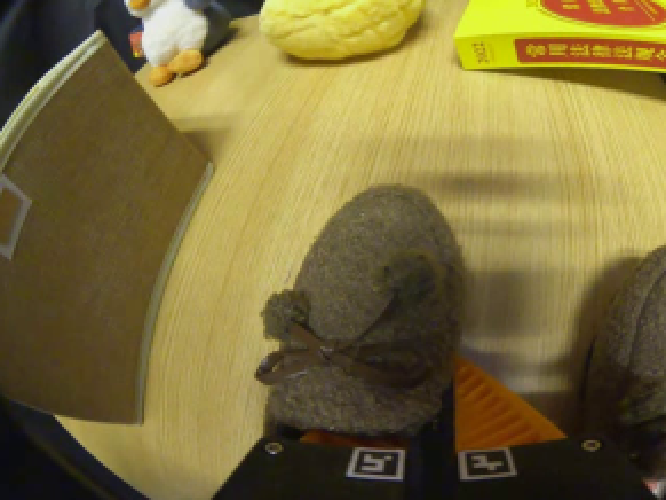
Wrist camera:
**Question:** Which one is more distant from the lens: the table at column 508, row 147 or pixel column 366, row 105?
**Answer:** Pixel column 366, row 105

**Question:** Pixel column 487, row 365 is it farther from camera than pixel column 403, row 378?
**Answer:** Yes

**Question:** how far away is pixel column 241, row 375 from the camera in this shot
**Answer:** 0.205 metres

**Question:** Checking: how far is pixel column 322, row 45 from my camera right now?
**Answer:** 0.266 metres

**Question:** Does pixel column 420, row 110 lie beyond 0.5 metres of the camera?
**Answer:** No

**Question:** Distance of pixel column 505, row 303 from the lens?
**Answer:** 0.169 metres

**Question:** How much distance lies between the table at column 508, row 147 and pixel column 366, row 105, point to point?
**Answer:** 0.127 metres

